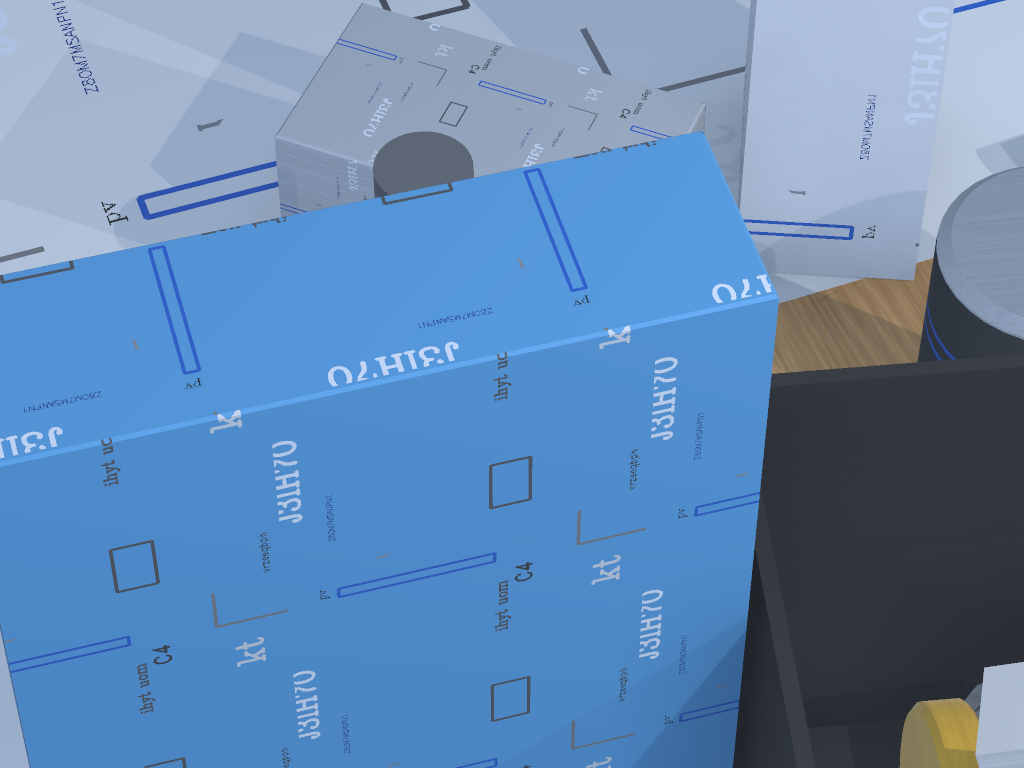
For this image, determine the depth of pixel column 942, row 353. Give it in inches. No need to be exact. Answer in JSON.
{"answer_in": 38}

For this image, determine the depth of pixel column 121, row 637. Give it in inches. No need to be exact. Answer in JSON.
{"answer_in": 29}

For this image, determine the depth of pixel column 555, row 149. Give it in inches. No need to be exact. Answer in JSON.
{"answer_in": 41}

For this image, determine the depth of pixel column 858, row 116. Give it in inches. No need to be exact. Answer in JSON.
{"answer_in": 41}

